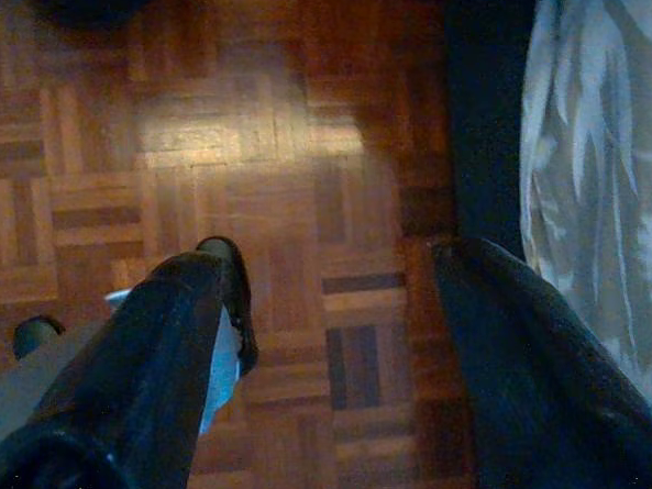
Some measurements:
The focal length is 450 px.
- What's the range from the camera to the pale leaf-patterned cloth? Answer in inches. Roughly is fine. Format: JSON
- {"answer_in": 13}
